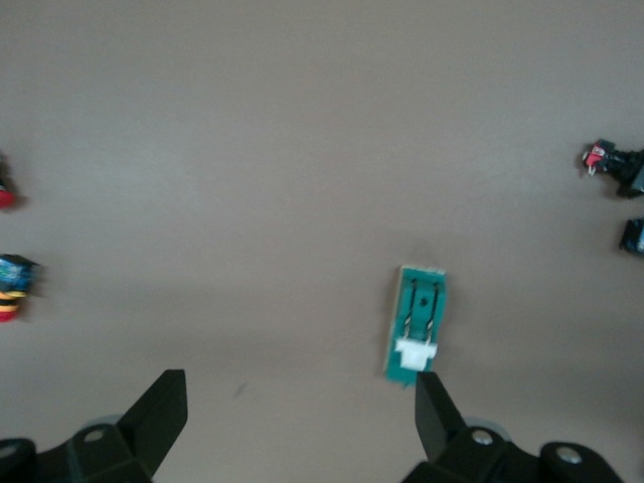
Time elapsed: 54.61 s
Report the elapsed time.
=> The elapsed time is 54.61 s.
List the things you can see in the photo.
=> A teal device with a white part, two black gripper fingers, and some small dark objects with coloured parts at the left and right edges are on or above a plain grey surface.
Camera-to-switch at (x=418, y=337) range?
=> The depth is 39.0 cm.
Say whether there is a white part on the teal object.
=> Yes, there is a white part on the teal object.
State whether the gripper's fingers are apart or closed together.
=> Apart
